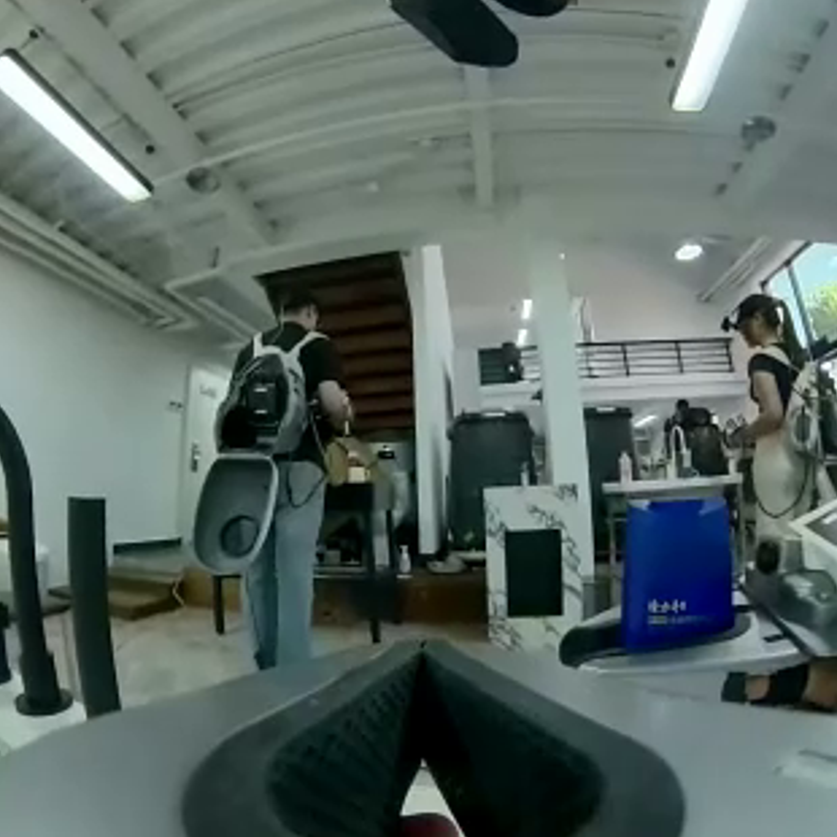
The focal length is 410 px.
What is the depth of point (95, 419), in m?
2.887
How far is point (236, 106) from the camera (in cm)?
174.0
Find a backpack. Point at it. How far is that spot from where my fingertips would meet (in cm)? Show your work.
Where the fingertips would meet: pixel (457, 626), depth: about 11.0 cm
Backpack: pixel (268, 406), depth: about 143.6 cm
Ahead = object depth - fingertip depth = 143.6 - 11.0 = 132.6 cm
Right of the fingertips: about -59.8 cm
Down from the fingertips: about -17.8 cm
Straight-line distance = sqrt(ahead^2 + right^2 + down^2) = sqrt(132.6^2 + (-59.8)^2 + (-17.8)^2) = 146.5 cm
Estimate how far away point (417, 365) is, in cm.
285.5
